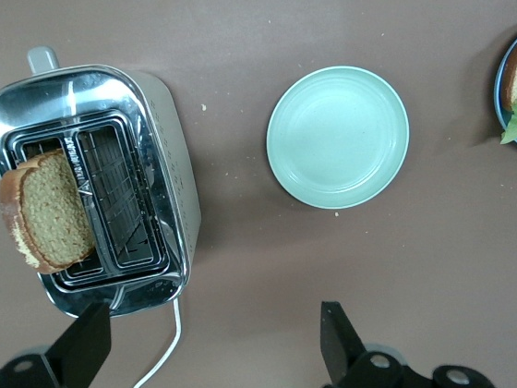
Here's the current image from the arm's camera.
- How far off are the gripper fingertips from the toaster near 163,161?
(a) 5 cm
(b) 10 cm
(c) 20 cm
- c
